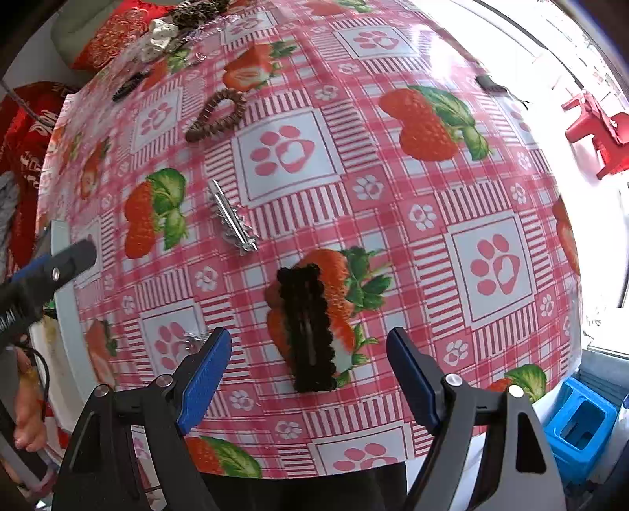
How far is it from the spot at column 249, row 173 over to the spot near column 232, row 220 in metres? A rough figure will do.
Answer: 0.04
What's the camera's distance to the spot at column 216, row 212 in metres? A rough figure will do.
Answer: 0.17
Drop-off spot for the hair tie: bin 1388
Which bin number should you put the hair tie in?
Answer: Bin 1388
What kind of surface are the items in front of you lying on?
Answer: They are lying on a table covered with a pink and white checked cloth printed with strawberries and paw prints.
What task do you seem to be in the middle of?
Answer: I seem to be picking up or sorting hair accessories from a table.
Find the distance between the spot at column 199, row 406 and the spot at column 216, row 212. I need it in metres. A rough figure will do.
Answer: 0.14
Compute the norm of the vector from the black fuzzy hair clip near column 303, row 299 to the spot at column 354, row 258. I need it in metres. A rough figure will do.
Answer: 0.04
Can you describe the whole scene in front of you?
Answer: Several hair accessories, including a silver clip, a dark brown coiled hair tie and a dark fuzzy clip, are spread over a patterned tablecloth. Two black gripper fingers with blue pads reach in from the bottom. Around the table there are a red plastic chair, a blue plastic item and part of a person's hand at the left.
